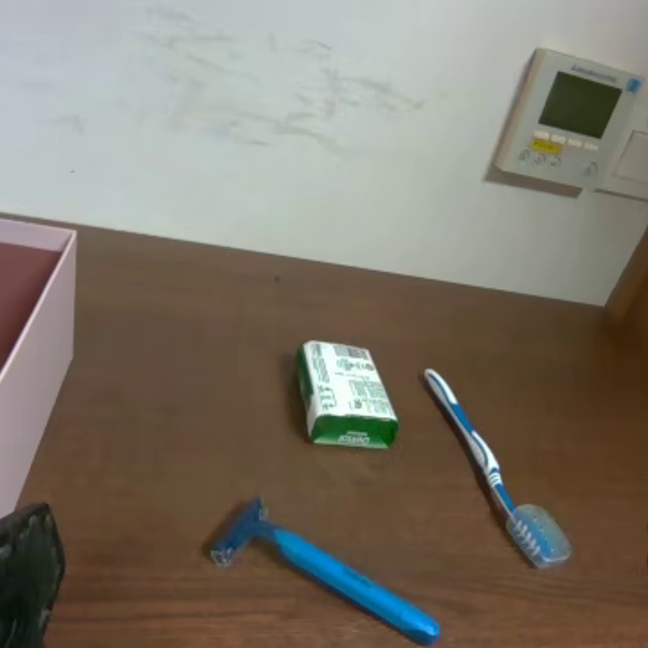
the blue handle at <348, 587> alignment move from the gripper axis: 0.003 m right, then 0.163 m down
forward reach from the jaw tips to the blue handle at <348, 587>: 0.132 m
